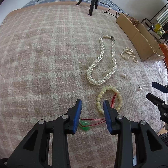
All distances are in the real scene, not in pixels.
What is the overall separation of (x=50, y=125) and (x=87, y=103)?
8.3 centimetres

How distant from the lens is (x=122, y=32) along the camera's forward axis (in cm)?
25.2

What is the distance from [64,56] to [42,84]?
0.072 m

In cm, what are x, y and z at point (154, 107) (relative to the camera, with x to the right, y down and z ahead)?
(22.9, 8.1, 18.0)

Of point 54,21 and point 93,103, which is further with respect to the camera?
point 54,21

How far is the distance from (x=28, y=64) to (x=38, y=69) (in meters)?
0.029

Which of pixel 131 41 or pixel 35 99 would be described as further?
pixel 131 41

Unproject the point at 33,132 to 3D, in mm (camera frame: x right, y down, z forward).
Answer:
(-49, 46, 53)

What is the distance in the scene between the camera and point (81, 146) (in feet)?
0.378

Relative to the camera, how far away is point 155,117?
170mm

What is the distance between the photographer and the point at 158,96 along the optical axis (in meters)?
0.199

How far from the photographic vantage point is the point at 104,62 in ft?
0.574

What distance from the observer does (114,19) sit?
282 millimetres

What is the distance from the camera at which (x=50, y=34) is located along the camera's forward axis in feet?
0.545

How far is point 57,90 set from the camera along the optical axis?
13.6 cm

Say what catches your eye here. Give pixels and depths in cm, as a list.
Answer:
- small carved pendant [84, 124]: 13.0 cm

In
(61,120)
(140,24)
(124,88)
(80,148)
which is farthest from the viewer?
(140,24)

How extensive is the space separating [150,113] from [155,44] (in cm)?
33.7
